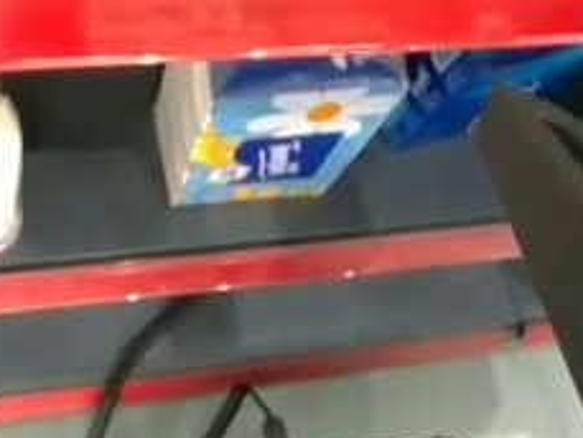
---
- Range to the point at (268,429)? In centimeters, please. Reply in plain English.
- Approximately 110.3 cm.
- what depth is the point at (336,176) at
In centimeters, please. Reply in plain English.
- 77.8 cm.
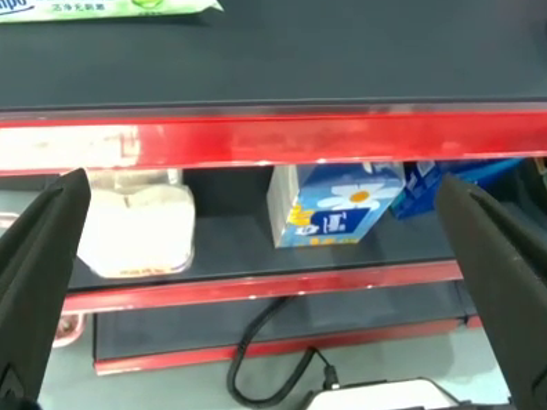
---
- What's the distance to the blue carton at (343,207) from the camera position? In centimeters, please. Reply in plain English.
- I'd say 62.0 cm.
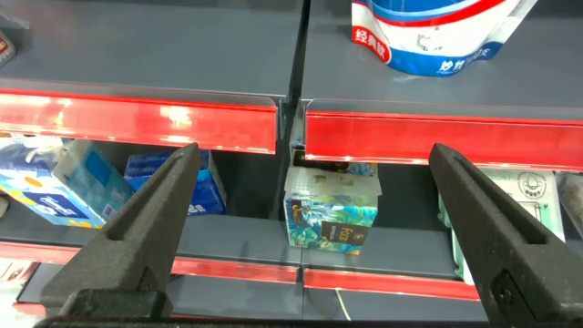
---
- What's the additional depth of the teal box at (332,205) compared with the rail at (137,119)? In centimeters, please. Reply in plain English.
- My estimate is 16.0 cm.
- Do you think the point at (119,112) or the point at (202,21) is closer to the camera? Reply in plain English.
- The point at (119,112) is closer.
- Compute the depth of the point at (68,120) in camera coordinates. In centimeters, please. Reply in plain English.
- 25.5 cm from the camera.
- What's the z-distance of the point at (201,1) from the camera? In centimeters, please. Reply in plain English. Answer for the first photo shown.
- Roughly 32.4 cm from the viewpoint.
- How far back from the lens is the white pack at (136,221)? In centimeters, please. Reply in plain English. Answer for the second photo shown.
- Estimated at 56.7 cm.
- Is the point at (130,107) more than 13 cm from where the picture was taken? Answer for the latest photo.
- yes
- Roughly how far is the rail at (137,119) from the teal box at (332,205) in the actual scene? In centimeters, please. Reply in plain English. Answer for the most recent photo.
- Around 26.3 cm, point to point.
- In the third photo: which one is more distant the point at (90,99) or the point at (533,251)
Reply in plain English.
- The point at (90,99), it's more distant.
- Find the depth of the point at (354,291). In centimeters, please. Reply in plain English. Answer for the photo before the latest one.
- Around 107.2 cm.
